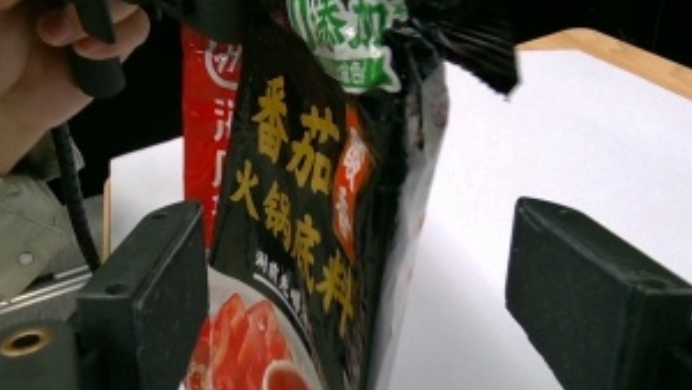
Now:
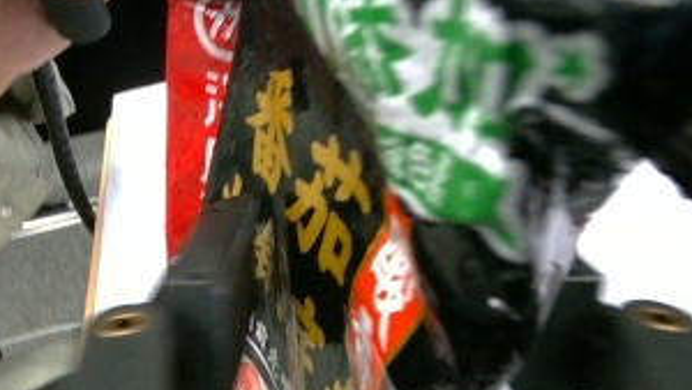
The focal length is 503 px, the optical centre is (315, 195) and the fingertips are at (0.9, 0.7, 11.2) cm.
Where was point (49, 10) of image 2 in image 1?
[76, 74]
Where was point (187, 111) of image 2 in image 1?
[200, 133]
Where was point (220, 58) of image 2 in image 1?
[226, 87]
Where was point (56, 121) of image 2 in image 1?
[70, 176]
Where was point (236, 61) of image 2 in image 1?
[241, 82]
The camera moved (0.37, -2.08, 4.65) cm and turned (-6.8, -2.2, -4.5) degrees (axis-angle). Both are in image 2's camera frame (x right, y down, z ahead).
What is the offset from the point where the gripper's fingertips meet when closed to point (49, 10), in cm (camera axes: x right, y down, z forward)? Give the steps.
In image 1: (76, 74)
Lens distortion: small
Corrected for the turn = (76, 74) rotated by (6.8, 2.2, 4.5) degrees = (103, -7)
Shift in x = 103 - 49 = 54 px
Pixels from centre = 103 - 315 = -212 px
Depth = (focal length · move right - pixels from centre · move ahead) / shift = (503 · 0.37 - (-212) · 4.65) / 54 = (186.11 - (-985.8)) / 54 = 1171.91 / 54 = 21.7 cm
Right of the camera ≈ -11.6 cm
Down from the camera ≈ -8.1 cm
Offset = (right, down, depth) - fingertips = (-11.6, -8.1, 21.7) - (0.9, 0.7, 11.2) = (-12.5, -8.8, 10.5) cm
Between the fingers? no
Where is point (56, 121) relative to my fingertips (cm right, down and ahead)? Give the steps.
In image 1: (70, 176)
Lens distortion: small
Corrected for the turn = (70, 176) rotated by (6.8, 2.2, 4.5) degrees = (95, 98)
Shift in x = 95 - 56 = 39 px
Pixels from centre = 95 - 315 = -220 px
Depth = (focal length · move right - pixels from centre · move ahead) / shift = (503 · 0.37 - (-220) · 4.65) / 39 = (186.11 - (-1023)) / 39 = 1209.11 / 39 = 31.0 cm
Right of the camera = (x - centre x) · depth / focal length = (56 - 315) · 31.0 / 503 = -16.0 cm
Down from the camera = (y - centre y) · depth / focal length = (121 - 195) · 31.0 / 503 = -4.6 cm
Offset = (right, down, depth) - fingertips = (-16.0, -4.6, 31.0) - (0.9, 0.7, 11.2) = (-16.9, -5.3, 19.8) cm
Between the fingers? no
